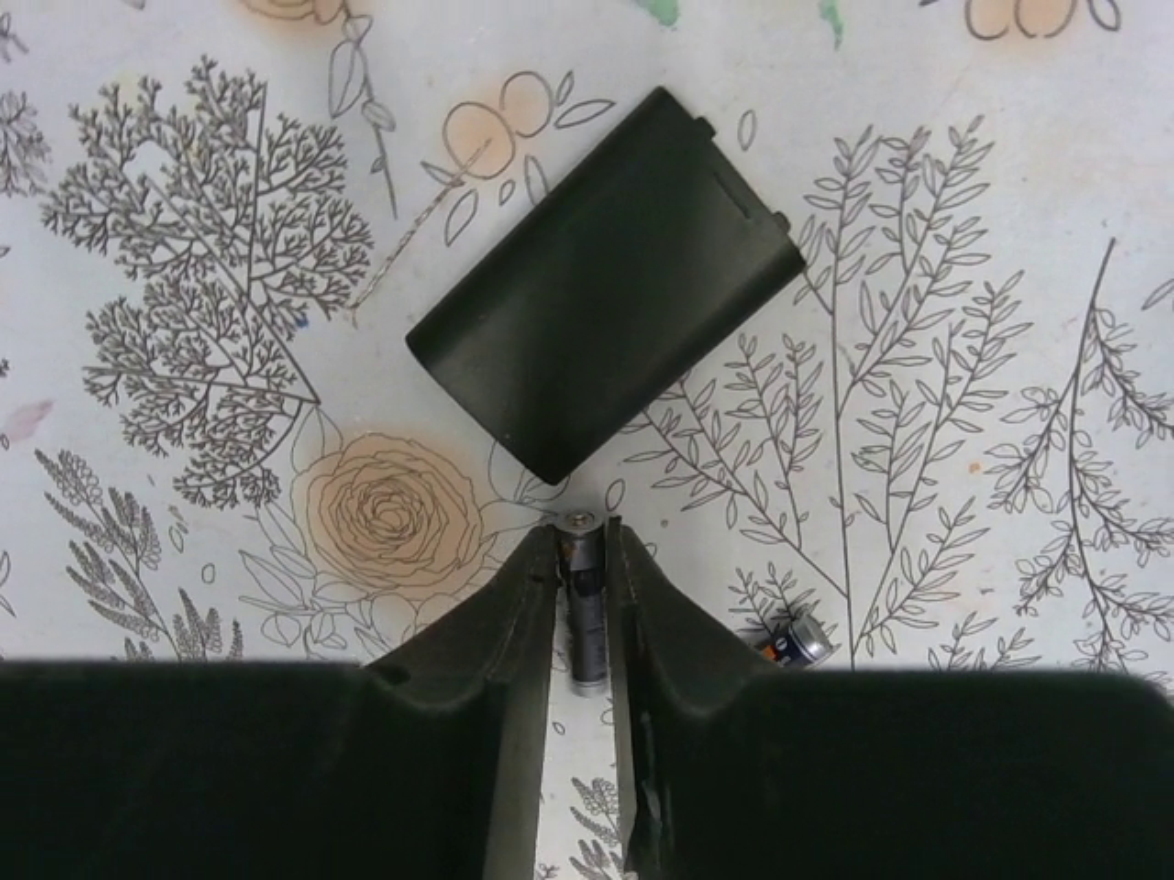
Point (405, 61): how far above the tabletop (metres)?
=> 0.000 m.
